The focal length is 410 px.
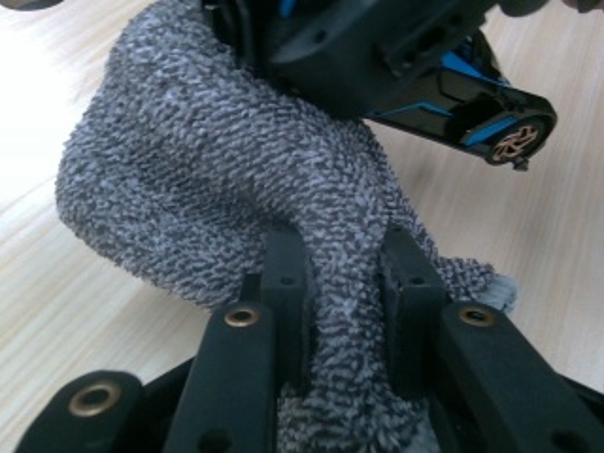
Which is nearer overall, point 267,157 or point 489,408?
point 489,408

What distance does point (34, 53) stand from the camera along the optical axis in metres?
0.256

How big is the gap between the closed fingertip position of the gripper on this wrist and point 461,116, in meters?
0.064

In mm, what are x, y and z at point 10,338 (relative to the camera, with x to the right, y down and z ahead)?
(-116, 45, 160)

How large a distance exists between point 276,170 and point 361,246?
2.4 centimetres

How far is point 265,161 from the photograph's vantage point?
0.089 meters

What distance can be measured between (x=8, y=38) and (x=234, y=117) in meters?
0.267

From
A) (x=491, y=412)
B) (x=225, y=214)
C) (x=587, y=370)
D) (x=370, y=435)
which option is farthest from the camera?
(x=587, y=370)

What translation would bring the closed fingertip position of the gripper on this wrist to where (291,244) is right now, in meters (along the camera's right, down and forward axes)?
(-0.010, -0.004, -0.027)

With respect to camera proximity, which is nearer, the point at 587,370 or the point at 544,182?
the point at 587,370

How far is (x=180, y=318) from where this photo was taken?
0.170m

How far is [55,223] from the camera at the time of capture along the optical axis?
7.49 inches

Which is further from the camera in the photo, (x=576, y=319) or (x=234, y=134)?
(x=576, y=319)

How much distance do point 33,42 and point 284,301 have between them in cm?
28.8

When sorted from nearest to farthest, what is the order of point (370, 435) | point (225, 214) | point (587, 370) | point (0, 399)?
point (370, 435) < point (225, 214) < point (0, 399) < point (587, 370)

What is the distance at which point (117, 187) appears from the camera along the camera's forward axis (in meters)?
0.103

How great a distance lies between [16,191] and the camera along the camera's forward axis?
0.198m

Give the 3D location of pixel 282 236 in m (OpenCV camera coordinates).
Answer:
(-0.004, 0.002, 0.090)

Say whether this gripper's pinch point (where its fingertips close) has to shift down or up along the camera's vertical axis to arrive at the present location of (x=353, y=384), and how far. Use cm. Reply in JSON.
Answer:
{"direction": "down", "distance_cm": 2.2}

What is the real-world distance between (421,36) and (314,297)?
58mm

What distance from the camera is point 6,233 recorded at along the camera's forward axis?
18.5 cm

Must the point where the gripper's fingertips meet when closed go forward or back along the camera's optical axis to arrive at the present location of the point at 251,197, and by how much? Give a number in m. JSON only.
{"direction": "back", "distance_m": 0.019}

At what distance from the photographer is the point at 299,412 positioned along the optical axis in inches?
3.09

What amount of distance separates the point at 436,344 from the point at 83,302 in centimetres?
15.1

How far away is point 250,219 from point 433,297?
0.150ft

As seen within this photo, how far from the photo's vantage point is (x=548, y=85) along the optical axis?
0.277 m

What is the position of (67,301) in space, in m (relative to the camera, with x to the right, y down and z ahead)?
(-0.099, 0.031, 0.170)
